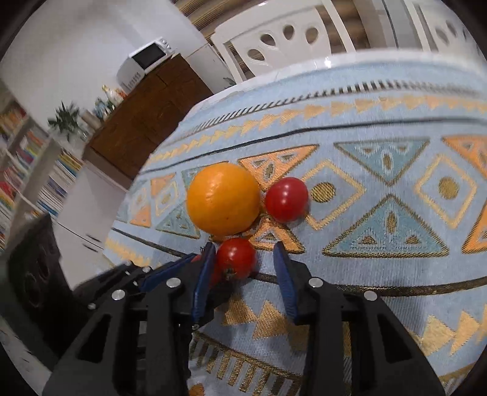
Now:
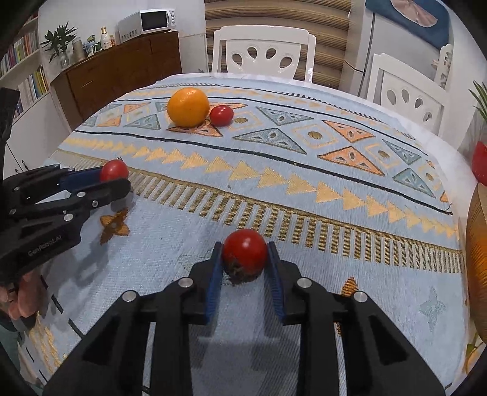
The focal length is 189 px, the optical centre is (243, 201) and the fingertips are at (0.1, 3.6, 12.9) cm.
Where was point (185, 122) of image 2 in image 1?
[229, 229]
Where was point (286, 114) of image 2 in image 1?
[388, 146]
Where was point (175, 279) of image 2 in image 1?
out of view
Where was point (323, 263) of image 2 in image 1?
out of view
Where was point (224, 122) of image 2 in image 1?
[296, 213]
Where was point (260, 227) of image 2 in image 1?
out of view
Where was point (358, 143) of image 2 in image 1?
out of view
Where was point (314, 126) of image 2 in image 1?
[439, 162]
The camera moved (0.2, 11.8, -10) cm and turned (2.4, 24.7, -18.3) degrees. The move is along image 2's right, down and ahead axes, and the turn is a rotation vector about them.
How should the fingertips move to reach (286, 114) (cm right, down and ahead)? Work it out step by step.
Same point in image 1: (388, 146)
Lens distortion: too large to triangulate
Depth by eye ≈ 24.8 cm
Right of the camera ≈ 6.2 cm
Down from the camera ≈ -12.6 cm
From the fingertips = (right, down, depth) − fingertips = (6.2, -12.6, 24.8) − (0.1, 3.6, 12.9) = (6.1, -16.2, 11.9) cm
Between the fingers? no
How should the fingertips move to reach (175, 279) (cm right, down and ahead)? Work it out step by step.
Same point in image 1: out of view, so can't triangulate
Depth by eye ≈ 11.5 cm
Right of the camera ≈ -4.6 cm
Down from the camera ≈ 5.3 cm
From the fingertips = (right, down, depth) − fingertips = (-4.6, 5.3, 11.5) − (0.1, 3.6, 12.9) = (-4.7, 1.7, -1.4) cm
Between the fingers? maybe
